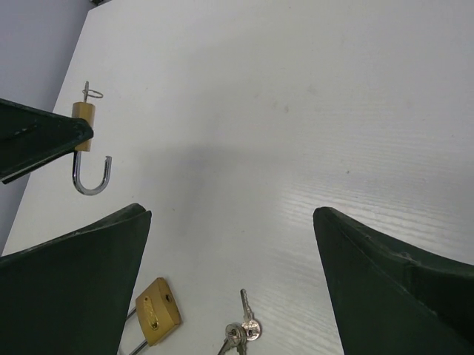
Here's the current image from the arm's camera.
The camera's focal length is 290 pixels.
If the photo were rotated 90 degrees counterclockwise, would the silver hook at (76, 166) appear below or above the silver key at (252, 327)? below
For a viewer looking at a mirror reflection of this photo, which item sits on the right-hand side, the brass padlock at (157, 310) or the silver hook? the silver hook
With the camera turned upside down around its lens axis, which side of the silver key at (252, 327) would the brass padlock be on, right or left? right
